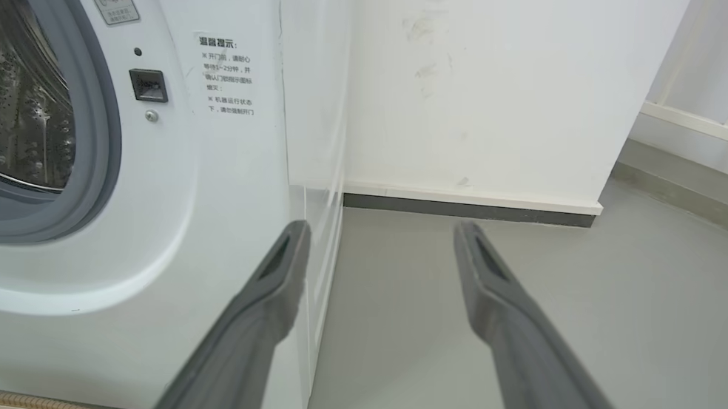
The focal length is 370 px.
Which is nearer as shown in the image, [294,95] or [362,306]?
[294,95]

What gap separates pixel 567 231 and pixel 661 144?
2.422ft

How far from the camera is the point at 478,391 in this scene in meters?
0.58

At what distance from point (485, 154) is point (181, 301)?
2.511ft

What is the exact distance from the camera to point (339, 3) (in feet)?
1.58

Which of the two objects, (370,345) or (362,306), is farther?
(362,306)

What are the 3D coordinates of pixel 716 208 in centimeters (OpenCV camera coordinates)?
(107.1, 1.3, 103.4)

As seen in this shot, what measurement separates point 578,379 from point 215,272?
0.33 metres

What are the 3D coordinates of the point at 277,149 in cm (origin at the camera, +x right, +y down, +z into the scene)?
(-6.2, -4.0, 26.4)

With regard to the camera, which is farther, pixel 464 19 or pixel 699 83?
pixel 699 83

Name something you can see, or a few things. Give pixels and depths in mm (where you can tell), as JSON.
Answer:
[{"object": "scuffed white wall", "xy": [496, 59], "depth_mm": 795}, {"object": "dark skirting strip", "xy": [467, 212]}]

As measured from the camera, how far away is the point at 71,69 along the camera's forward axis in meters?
0.26

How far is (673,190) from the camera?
1.12 m

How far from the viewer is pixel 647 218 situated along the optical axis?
1049 mm

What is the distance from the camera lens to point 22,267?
0.38m

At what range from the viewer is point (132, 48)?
252mm

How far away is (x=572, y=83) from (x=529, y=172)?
229 millimetres

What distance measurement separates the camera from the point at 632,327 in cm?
70.4
